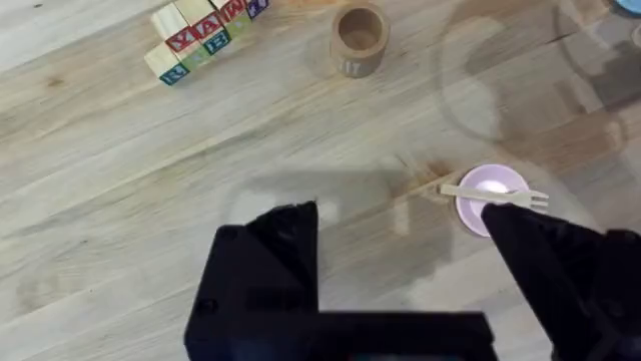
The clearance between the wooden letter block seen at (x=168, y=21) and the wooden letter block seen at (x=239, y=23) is 0.033 m.
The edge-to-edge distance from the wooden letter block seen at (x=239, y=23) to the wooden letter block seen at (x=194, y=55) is 0.031 m.
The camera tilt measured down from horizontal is 85 deg.
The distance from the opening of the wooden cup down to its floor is 0.045 m.
